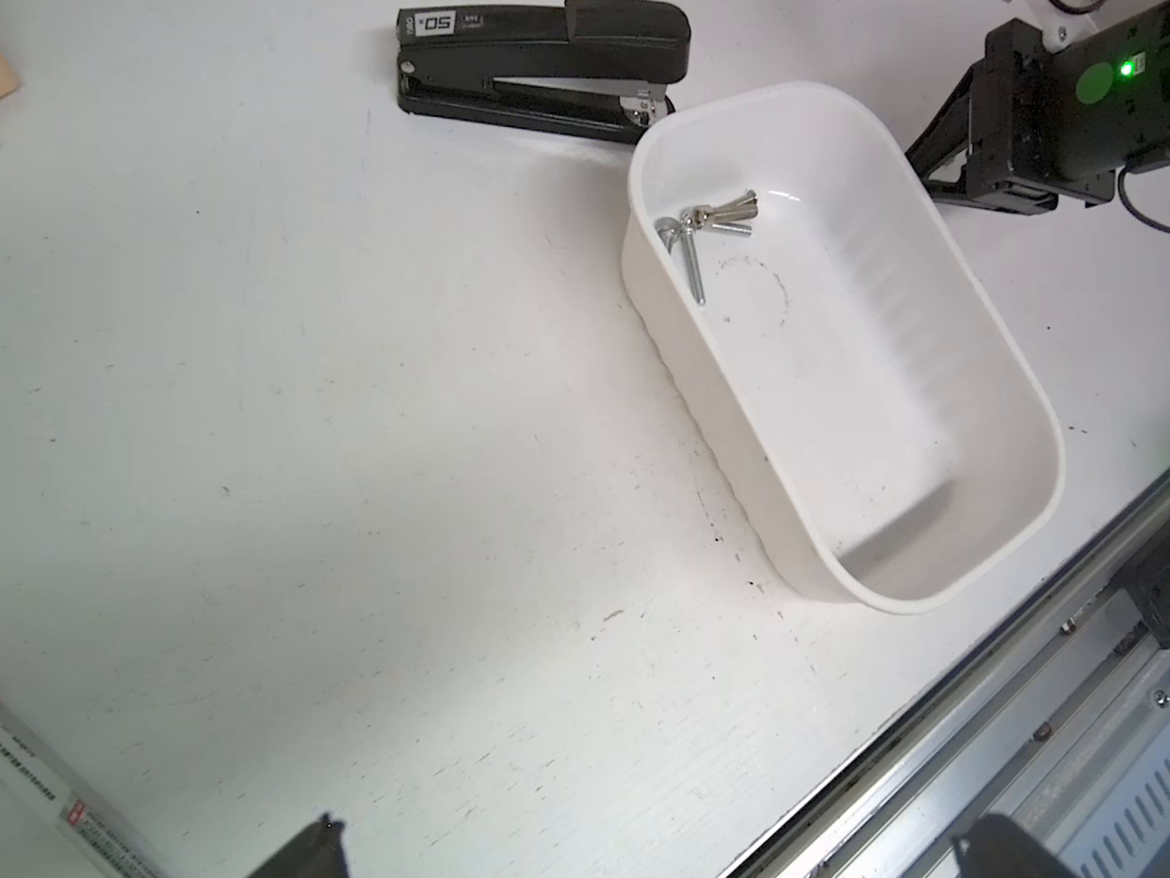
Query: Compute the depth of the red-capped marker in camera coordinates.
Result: 0.219 m
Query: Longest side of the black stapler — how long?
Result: 0.145 m
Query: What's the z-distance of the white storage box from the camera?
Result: 0.326 m
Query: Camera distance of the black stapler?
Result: 0.321 m
